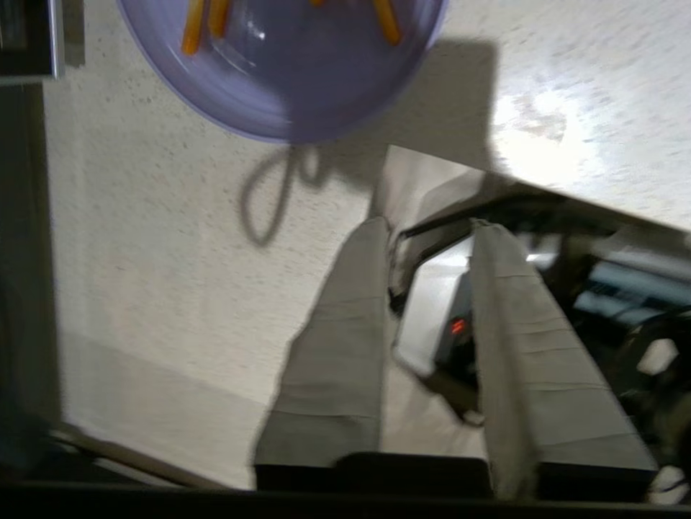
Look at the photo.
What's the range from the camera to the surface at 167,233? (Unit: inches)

14.0 in

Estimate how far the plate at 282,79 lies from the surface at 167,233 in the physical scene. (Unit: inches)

5.6 in

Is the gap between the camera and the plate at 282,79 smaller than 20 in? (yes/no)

Yes

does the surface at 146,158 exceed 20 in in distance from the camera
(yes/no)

No

